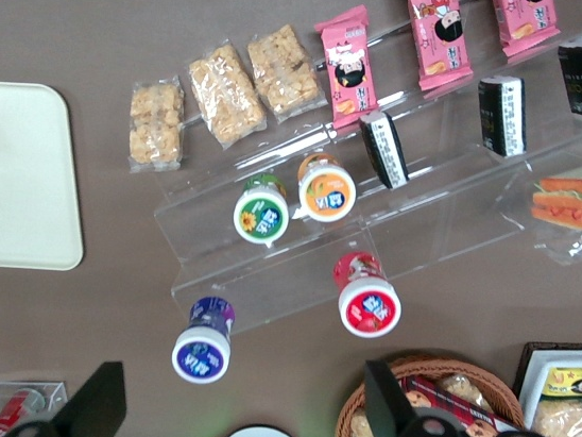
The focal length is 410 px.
Q1. Along the gripper's forward direction, how far do the fingertips have left to the white round lid @ [261, 206]? Measure in centimeters. Answer in a sentence.
A1. Moving straight along its axis, the tool tip reaches the level of the white round lid @ [261, 206] after 25.4 centimeters.

Q2. how far to the sandwich @ [570, 199] from gripper tips in each direction
Measure in centimeters. Answer in a sentence.
A2. In the end effector's own frame, reaching the sandwich @ [570, 199] takes a move of 28.3 centimeters to the right, 4.7 centimeters up and 23.0 centimeters forward.

Q3. Give the up/down error between the gripper's forward axis and the white round lid @ [261, 206], measured in the wrist camera view. Measure in centimeters. Answer in a sentence.
A3. In the wrist view, the vertical jog that puts the tool tip in line with the white round lid @ [261, 206] is 3.8 centimeters up.

